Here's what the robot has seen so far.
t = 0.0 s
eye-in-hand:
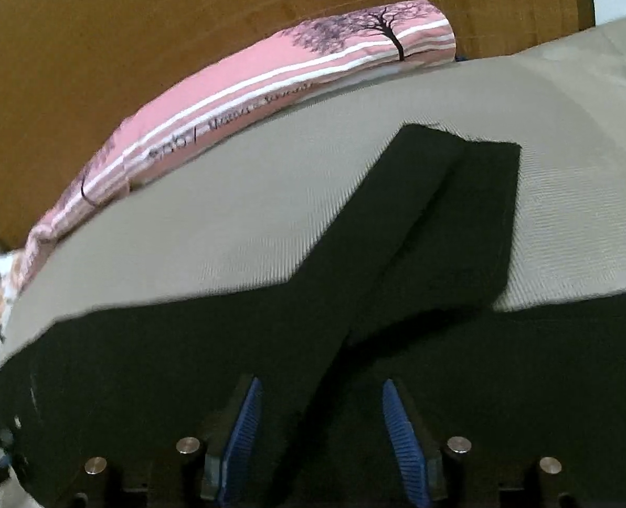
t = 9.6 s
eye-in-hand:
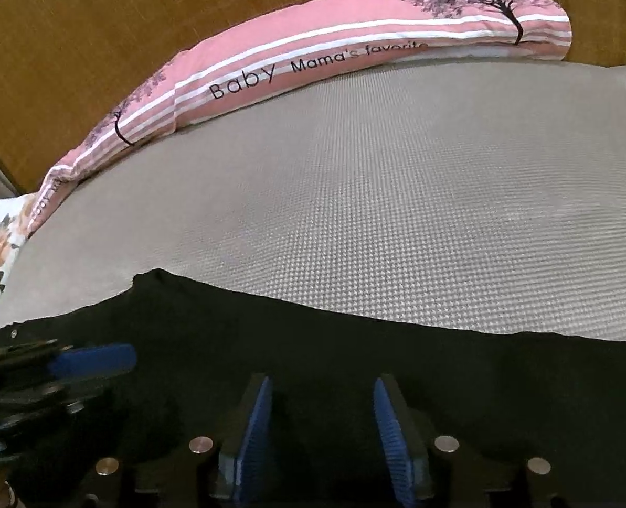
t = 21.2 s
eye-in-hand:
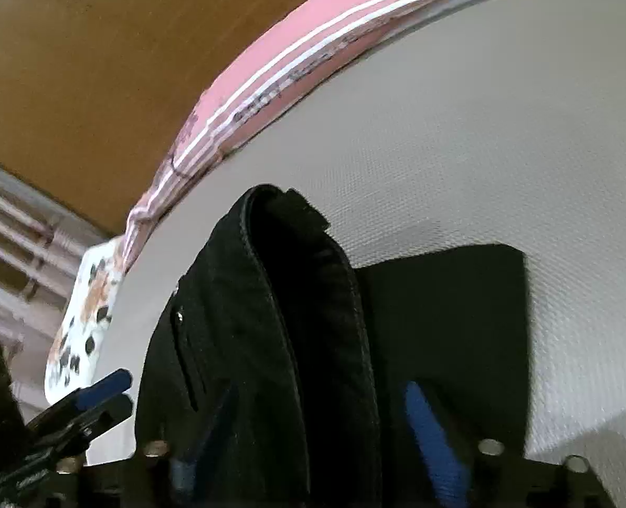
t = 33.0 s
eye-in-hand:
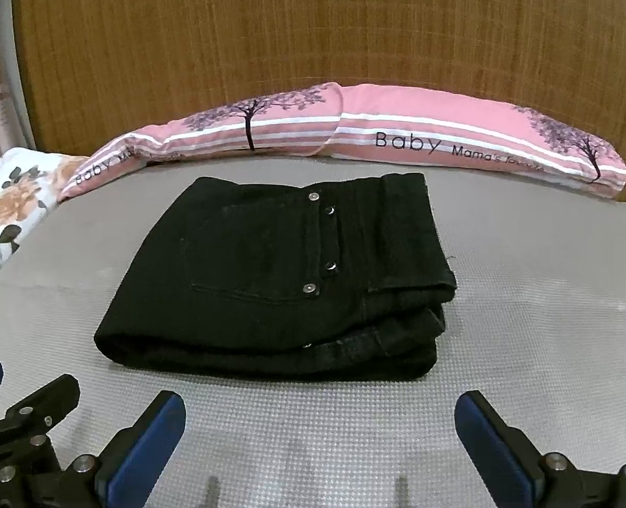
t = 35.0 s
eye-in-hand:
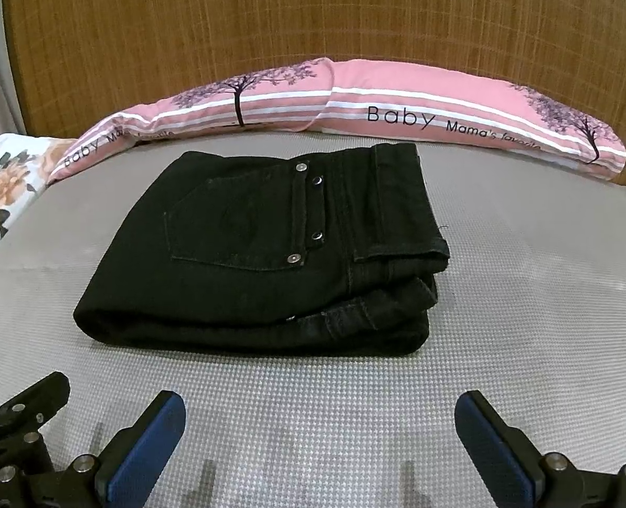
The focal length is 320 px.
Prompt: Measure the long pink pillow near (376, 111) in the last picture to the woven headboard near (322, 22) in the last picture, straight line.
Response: Roughly 259 mm.

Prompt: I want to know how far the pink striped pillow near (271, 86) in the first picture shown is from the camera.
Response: Roughly 397 mm.

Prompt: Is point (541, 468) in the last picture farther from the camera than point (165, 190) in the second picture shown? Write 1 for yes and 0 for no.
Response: 0

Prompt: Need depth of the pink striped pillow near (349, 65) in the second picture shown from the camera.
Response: Roughly 346 mm.

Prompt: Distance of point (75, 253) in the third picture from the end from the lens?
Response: Roughly 1069 mm.

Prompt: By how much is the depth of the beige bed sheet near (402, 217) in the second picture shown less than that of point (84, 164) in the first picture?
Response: 473 mm.

